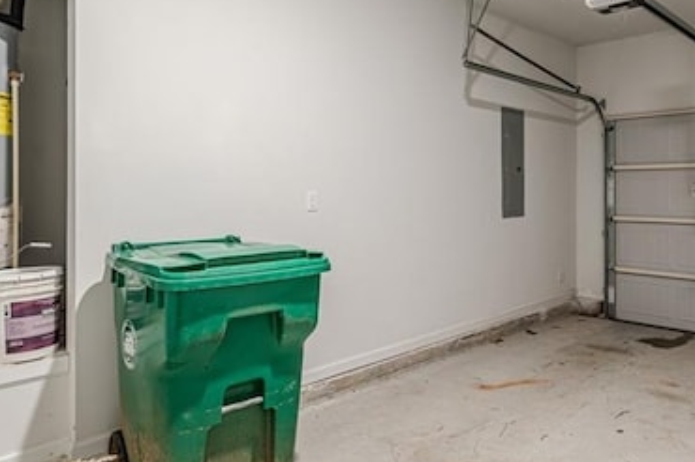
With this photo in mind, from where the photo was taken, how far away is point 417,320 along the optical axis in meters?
4.05

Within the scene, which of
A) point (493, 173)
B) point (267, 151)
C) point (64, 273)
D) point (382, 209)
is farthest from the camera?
point (493, 173)

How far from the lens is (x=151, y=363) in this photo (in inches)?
85.8

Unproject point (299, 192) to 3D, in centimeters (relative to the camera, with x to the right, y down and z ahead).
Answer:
(-27, -23, 332)

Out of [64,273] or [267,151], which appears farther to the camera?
[267,151]

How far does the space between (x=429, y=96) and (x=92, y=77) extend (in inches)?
90.6

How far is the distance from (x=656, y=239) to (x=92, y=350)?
469cm

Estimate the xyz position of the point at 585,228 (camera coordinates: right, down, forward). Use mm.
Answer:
(2471, -31, 5535)

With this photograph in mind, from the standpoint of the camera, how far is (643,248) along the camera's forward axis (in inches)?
200

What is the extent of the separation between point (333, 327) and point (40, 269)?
1.59m

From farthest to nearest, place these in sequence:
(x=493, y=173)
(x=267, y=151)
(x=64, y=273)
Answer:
(x=493, y=173) > (x=267, y=151) > (x=64, y=273)

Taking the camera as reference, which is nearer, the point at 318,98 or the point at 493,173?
the point at 318,98

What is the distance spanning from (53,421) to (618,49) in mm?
5335

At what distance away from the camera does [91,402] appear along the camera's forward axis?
8.76 ft

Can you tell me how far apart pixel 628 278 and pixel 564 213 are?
880mm

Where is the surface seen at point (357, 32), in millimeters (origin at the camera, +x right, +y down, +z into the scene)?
(77, -1291, 3554)

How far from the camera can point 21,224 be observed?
303 centimetres

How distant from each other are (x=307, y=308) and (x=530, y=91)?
3576 millimetres

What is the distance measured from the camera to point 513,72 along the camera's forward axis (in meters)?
4.77

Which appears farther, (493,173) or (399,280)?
(493,173)

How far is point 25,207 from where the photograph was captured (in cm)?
307

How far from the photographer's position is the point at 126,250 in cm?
254

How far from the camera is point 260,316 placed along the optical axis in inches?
90.1
